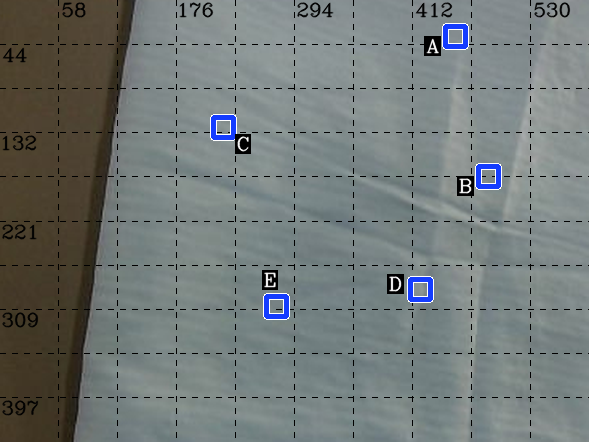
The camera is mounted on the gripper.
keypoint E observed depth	33.0 cm
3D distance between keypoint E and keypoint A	16.8 cm
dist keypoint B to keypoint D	6.9 cm
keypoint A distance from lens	38.3 cm
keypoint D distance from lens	35.2 cm
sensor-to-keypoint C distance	33.7 cm
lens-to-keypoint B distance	37.2 cm
